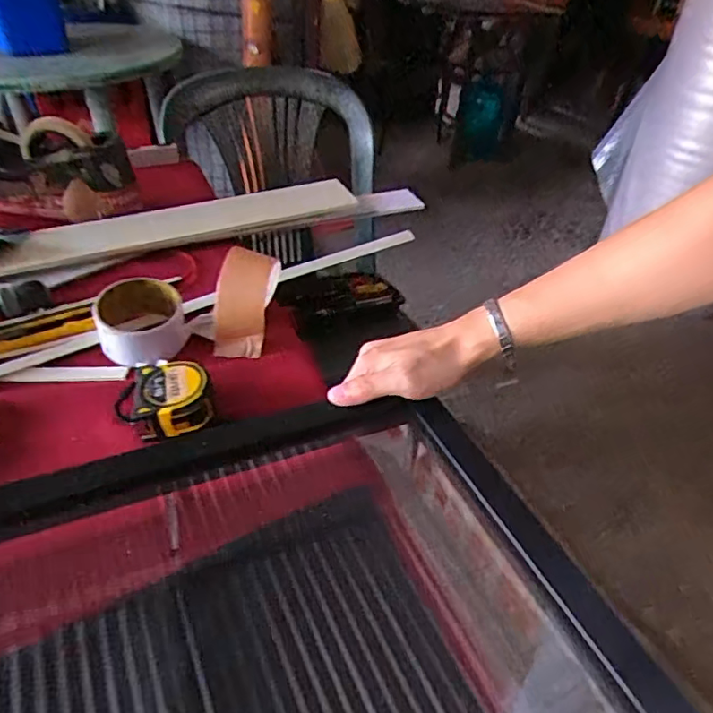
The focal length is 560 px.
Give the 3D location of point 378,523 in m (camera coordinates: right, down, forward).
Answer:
(0.019, 0.143, 0.478)

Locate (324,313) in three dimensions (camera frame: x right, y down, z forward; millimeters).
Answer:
(-68, -91, 1193)

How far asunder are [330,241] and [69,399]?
69.4 centimetres

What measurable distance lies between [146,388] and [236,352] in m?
0.112

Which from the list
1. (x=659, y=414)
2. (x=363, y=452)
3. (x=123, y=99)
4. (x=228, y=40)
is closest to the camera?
(x=363, y=452)

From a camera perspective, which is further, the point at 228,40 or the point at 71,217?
the point at 228,40

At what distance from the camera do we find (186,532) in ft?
1.399

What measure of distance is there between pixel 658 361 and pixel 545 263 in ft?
6.531

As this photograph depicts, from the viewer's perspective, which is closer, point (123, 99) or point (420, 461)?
point (420, 461)

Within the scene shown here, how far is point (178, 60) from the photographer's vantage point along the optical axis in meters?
2.229

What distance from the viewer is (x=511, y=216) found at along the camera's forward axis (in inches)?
94.38

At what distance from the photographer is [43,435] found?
48.4 cm

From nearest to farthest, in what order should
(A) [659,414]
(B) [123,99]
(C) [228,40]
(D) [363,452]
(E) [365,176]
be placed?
(D) [363,452]
(A) [659,414]
(E) [365,176]
(B) [123,99]
(C) [228,40]

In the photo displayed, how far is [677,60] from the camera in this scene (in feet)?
6.369

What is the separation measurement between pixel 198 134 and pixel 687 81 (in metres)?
1.761

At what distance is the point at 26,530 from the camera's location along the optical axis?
38.1 centimetres

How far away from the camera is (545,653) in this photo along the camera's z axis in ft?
1.796

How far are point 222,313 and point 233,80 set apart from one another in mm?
766

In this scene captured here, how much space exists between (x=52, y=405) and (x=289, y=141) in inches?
37.81

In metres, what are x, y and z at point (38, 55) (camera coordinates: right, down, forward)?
(-1.059, -1.002, 1.868)

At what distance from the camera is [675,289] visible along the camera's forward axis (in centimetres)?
39.8

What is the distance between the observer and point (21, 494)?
376mm
